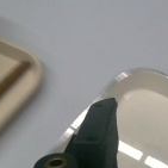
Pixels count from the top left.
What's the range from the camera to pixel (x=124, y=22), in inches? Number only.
11.3
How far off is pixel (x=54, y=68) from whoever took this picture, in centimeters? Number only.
25.4
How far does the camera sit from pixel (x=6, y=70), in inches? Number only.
10.0
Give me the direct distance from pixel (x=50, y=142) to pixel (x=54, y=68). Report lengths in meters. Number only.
0.077
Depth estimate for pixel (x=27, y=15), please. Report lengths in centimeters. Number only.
30.7
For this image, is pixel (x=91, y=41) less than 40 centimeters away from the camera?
yes
